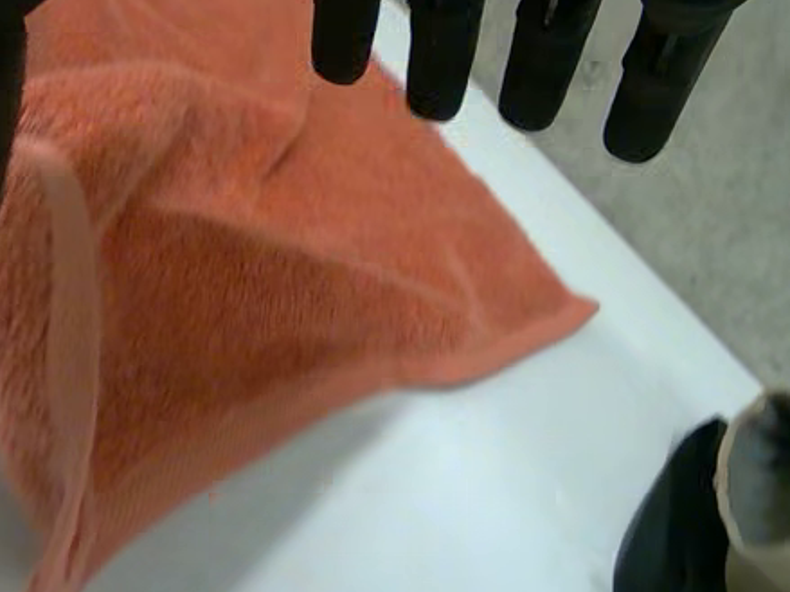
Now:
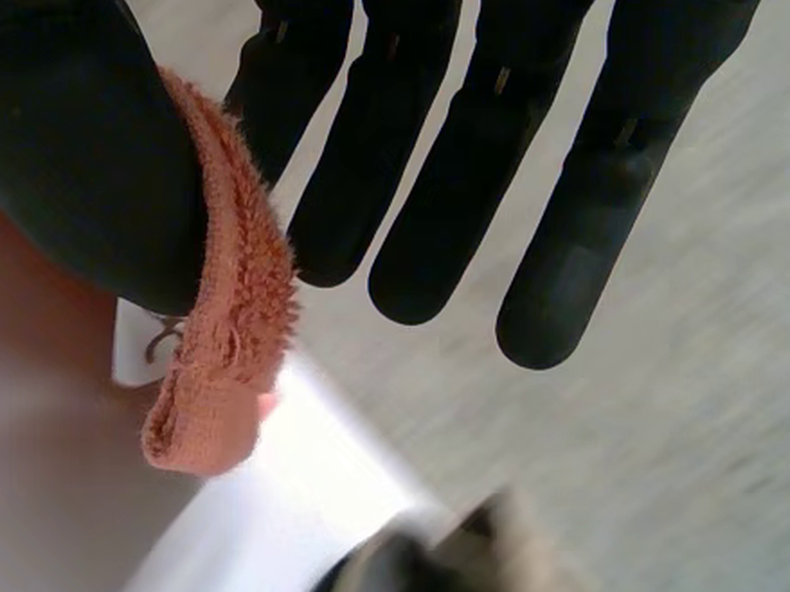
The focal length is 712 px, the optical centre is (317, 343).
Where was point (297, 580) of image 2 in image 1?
[661, 441]
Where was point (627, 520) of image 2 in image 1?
out of view
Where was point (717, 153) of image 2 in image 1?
out of view
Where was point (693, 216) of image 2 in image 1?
out of view
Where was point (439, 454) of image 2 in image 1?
[779, 336]
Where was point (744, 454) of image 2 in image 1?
out of view
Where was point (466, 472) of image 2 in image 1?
out of view
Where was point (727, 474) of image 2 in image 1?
out of view
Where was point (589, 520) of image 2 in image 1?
out of view
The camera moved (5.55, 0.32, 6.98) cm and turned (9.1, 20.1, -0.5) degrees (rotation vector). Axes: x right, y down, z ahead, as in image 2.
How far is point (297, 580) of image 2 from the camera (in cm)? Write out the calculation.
In image 1: (661, 441)
Lens distortion: small
With the camera's turn undone = (661, 441) rotated by (-9.1, -20.1, 0.5) degrees = (393, 547)
Shift in x = 393 - 297 = 96 px
Pixels from centre = 393 - 317 = 76 px
Depth = (focal length * move right - pixels from centre * move ahead) / shift = (712 * 5.55 - 76 * 6.98) / 96 = (3951.6 - 530.48) / 96 = 3421.12 / 96 = 35.6 cm
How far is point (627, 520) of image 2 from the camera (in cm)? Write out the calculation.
In image 1: out of view, so can't triangulate
Depth by eye: about 57.3 cm
